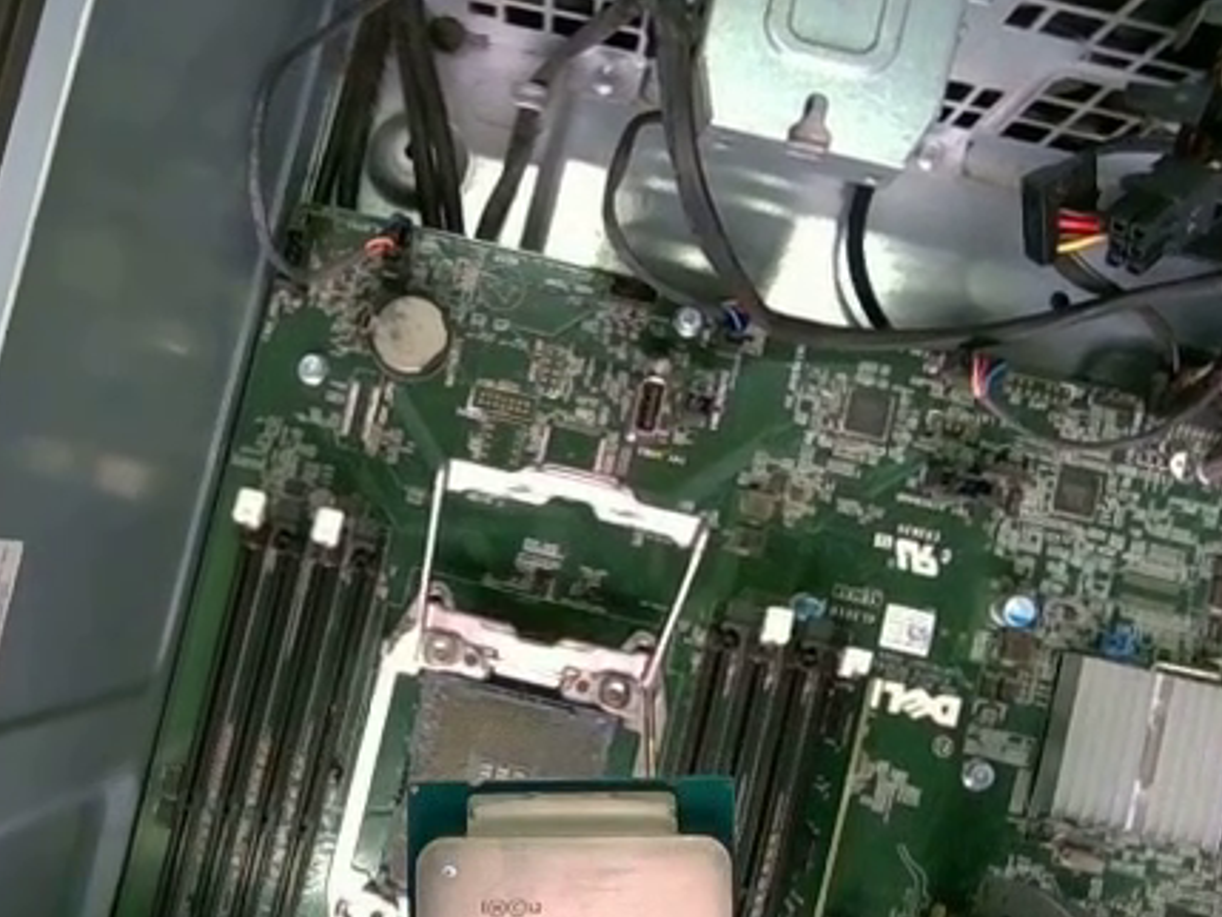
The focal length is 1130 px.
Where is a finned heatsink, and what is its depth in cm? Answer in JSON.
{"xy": [1152, 756], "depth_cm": 28.0}
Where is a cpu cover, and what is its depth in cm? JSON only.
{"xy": [559, 548], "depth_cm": 29.8}
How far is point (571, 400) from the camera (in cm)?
30.0
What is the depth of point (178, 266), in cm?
23.5
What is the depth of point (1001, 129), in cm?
30.2
